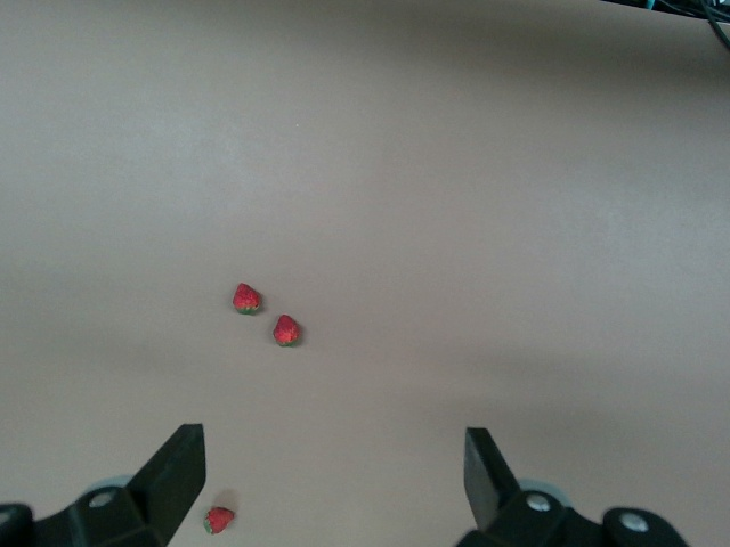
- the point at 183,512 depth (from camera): 0.13m
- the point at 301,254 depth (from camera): 0.56m
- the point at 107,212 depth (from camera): 0.56m
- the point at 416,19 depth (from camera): 0.53m
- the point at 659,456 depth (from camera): 0.58m
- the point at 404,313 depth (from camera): 0.57m
